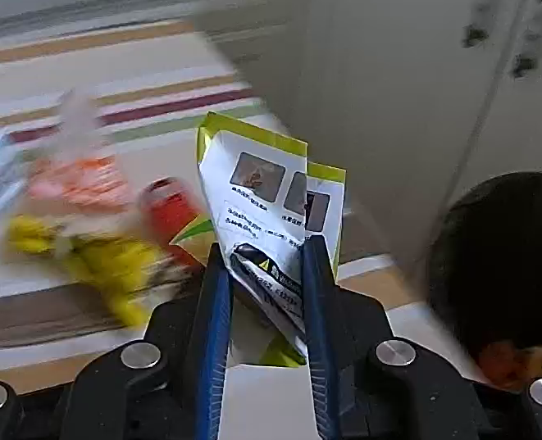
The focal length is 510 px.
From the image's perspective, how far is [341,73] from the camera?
80.8 centimetres

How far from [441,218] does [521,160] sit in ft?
0.612

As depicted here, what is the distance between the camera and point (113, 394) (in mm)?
71

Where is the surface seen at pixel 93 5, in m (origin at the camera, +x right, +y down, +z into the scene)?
(-0.258, -0.300, 0.640)

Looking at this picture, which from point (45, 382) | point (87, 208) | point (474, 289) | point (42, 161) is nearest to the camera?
point (45, 382)

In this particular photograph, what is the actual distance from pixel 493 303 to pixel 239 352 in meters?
0.417

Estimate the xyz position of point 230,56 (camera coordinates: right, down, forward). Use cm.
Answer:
(-7.1, -28.0, 82.8)

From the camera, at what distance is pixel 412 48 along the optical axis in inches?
25.21

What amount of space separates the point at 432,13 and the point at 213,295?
601 mm

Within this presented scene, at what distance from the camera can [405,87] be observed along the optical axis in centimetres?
68.2

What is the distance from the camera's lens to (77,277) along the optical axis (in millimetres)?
218

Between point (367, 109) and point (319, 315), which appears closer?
point (319, 315)

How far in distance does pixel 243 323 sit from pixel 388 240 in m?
0.761

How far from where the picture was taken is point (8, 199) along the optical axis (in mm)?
247

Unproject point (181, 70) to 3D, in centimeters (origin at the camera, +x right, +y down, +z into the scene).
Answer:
(-6.5, -10.6, 34.6)

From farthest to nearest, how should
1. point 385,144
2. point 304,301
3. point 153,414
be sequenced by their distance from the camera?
1. point 385,144
2. point 304,301
3. point 153,414

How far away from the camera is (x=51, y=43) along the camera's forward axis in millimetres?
360

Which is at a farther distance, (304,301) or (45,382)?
(45,382)

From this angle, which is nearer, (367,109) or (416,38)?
(416,38)

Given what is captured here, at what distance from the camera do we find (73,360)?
7.59 inches

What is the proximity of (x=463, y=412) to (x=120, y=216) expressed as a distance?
21.1 cm

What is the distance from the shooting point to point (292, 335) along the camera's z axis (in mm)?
116

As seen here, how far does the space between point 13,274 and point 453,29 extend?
0.560 m
